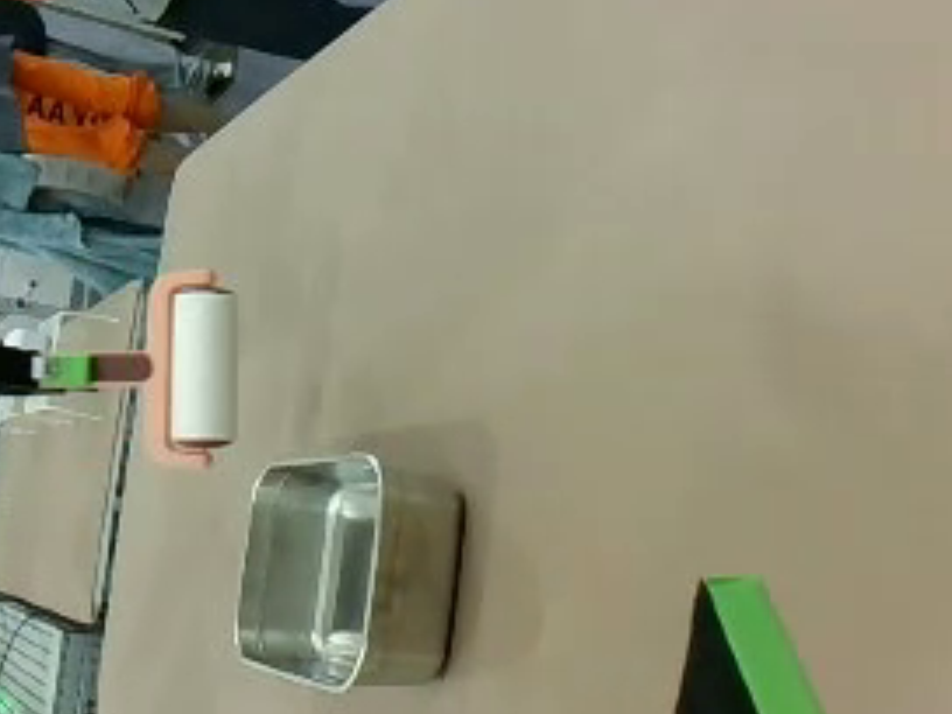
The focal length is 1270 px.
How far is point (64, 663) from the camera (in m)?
2.089
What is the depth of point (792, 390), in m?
0.467
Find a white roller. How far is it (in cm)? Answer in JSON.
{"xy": [204, 327], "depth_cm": 84.7}
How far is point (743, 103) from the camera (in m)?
0.529
